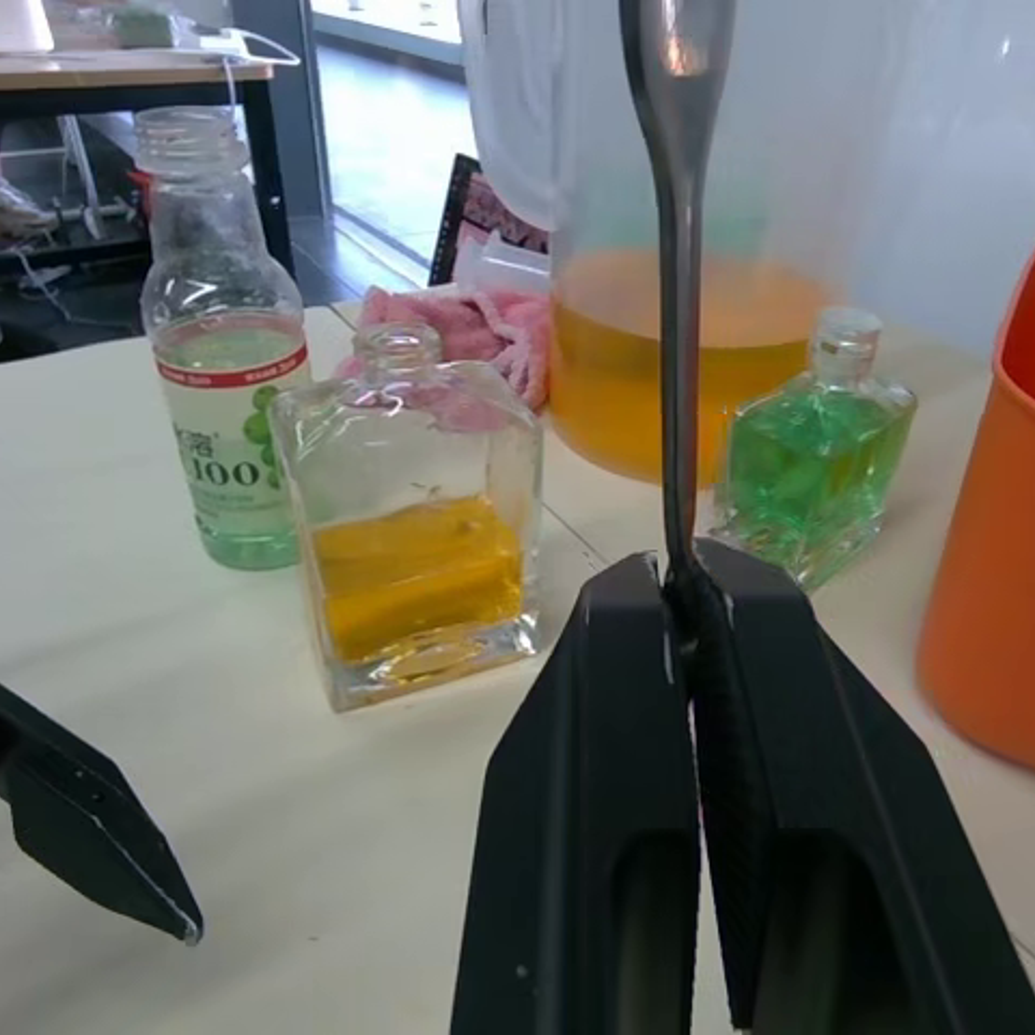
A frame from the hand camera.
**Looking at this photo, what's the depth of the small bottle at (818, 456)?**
38.5 centimetres

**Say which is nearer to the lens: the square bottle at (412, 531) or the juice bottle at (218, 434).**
the square bottle

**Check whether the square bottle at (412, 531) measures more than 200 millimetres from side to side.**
no

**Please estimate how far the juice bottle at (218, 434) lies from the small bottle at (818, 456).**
26.7 centimetres

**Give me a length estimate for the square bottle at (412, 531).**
14.8 centimetres

